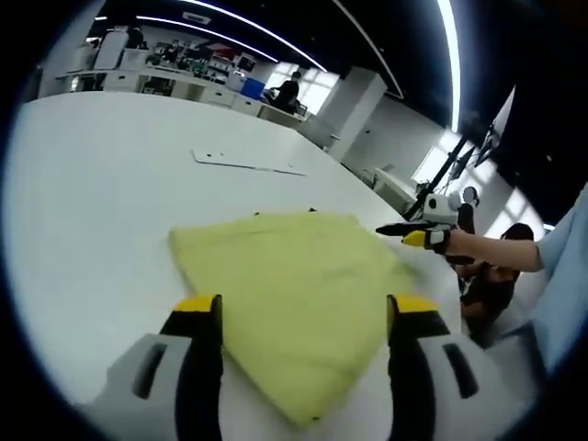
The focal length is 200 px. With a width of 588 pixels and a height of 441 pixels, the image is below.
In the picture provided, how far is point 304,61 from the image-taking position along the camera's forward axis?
16.095 ft

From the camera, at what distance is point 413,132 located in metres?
3.910

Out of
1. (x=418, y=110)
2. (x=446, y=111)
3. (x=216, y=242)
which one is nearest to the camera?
(x=216, y=242)

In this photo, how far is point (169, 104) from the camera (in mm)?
475

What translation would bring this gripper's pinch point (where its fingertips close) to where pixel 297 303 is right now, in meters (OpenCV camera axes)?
(-0.003, 0.038, 0.056)

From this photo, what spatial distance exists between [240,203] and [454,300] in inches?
22.59

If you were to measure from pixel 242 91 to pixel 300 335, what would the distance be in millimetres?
2639

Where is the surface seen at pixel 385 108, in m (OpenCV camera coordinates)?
(2.198, -2.825, 4.216)

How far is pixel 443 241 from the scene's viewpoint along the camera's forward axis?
30.8cm

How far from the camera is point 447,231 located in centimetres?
30.4

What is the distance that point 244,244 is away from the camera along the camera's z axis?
20.8 cm

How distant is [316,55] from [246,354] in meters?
5.974

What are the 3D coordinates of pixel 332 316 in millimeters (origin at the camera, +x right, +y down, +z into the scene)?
(32, 108, 186)

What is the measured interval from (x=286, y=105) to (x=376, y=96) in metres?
2.511

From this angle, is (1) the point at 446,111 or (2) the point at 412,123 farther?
(2) the point at 412,123

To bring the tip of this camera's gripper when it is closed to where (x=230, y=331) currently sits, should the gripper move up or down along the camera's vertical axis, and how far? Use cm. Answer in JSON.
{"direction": "down", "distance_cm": 3.9}

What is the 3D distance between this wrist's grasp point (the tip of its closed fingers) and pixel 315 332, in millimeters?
72

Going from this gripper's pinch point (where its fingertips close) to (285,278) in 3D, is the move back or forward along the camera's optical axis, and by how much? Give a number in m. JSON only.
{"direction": "forward", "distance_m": 0.076}

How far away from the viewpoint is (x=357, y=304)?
217mm

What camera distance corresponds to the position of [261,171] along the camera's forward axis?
15.19 inches

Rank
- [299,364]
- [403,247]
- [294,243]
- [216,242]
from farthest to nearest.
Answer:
[403,247] > [294,243] > [216,242] > [299,364]

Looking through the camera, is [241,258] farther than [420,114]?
No

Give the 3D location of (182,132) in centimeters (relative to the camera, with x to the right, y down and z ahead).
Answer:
(-27.6, -19.1, 35.2)

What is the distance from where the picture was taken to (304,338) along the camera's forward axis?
5.87 inches

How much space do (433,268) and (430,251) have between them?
0.489ft

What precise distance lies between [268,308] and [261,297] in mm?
13

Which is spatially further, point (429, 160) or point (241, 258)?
point (429, 160)
